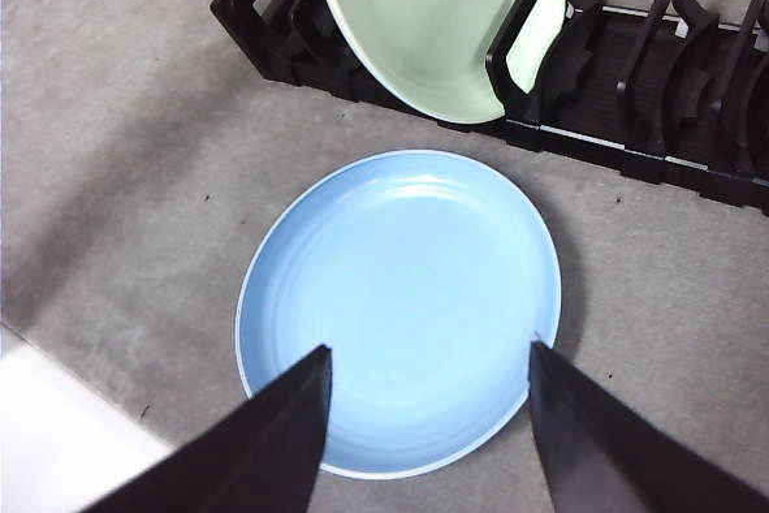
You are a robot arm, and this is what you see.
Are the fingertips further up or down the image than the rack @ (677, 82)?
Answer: down
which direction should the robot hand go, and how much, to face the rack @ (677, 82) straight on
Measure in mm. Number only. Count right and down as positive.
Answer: (153, -21)
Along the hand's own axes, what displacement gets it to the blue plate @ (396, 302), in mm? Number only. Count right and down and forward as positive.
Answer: (-19, 106, 216)
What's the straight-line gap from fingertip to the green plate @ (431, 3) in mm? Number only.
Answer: 296
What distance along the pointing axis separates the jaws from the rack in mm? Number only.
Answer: 263
